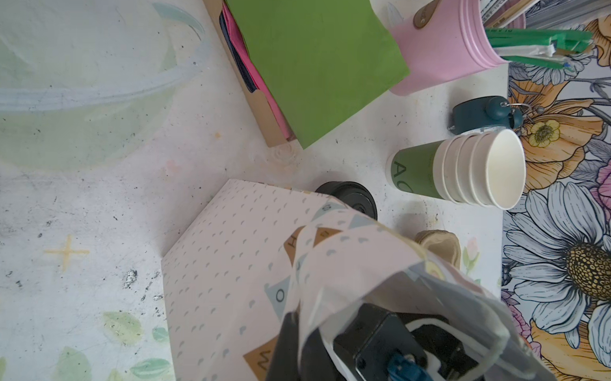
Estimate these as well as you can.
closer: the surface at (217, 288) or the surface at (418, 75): the surface at (217, 288)
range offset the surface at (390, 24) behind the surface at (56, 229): 189 mm
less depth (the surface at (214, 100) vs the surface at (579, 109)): the surface at (214, 100)
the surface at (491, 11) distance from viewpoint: 342 mm
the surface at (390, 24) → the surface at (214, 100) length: 322 mm
